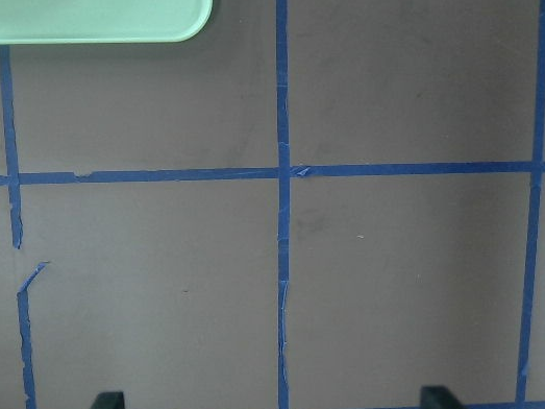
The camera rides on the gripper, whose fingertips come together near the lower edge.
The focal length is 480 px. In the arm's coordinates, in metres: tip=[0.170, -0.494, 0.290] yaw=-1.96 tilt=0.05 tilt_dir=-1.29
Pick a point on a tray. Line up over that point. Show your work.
Tray: at (19, 7)
Where the gripper would land: (237, 265)
Error right in the picture ~ -0.180 m
Error up in the picture ~ 0.229 m
Picture right, in the arm's axes = (cos(yaw), sin(yaw)) = (cos(-1.96), sin(-1.96)) = (-0.379, -0.925)
Picture up, in the arm's axes = (-sin(yaw), cos(yaw)) = (0.925, -0.379)
Move = error right * picture right + error up * picture up = -0.180 * (-0.379, -0.925) + 0.229 * (0.925, -0.379) = (0.280, 0.080) m
Goal = tip + move = (0.170, -0.494) + (0.280, 0.080) = (0.450, -0.414) m
Length of the move = sqrt(0.280**2 + 0.080**2) = 0.291 m
Lined up to begin with (within 0.02 m)? 0.291 >= 0.02, so no
